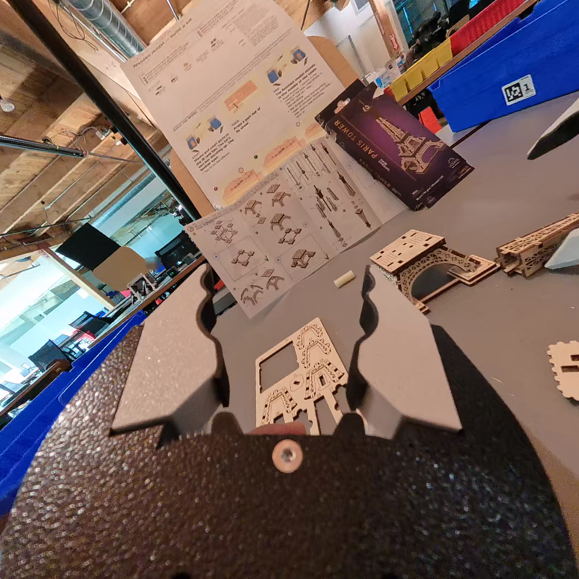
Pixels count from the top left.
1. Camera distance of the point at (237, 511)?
~1.7 in.
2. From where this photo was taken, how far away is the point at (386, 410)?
~2.5 in.
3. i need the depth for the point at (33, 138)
~137.8 in.
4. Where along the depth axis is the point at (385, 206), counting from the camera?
~14.3 in.
